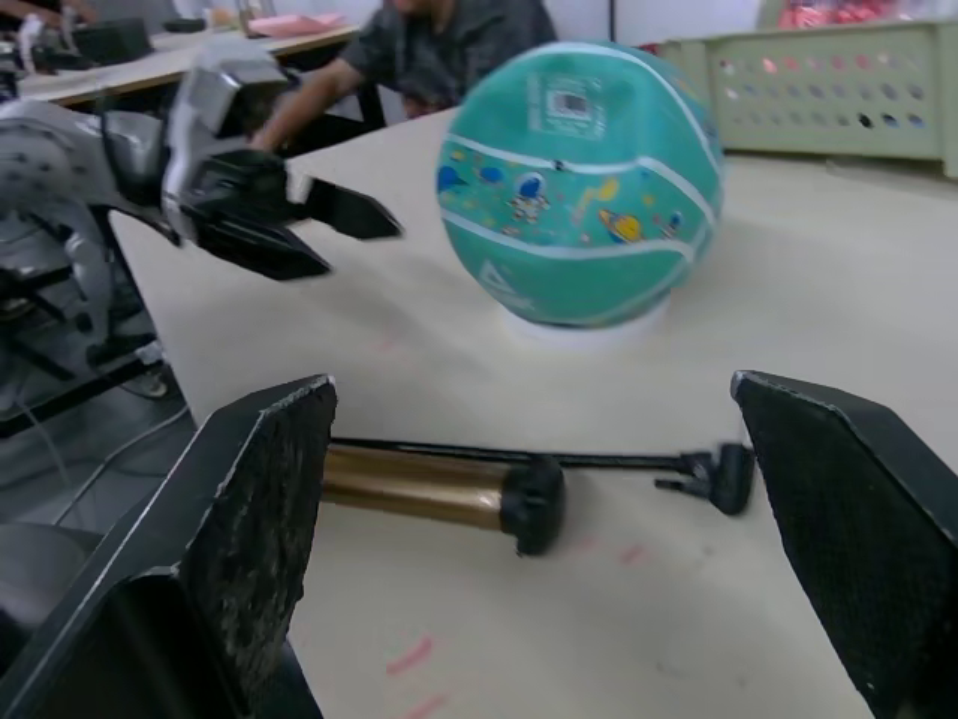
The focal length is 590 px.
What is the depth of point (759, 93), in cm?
53.8
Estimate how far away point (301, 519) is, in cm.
8.3
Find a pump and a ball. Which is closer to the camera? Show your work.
Pump: at (451, 487), depth ≈ 26.8 cm
Ball: at (584, 181), depth ≈ 31.5 cm
Compare the depths: 26.8 < 31.5
Closer to the camera: pump
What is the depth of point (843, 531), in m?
0.072
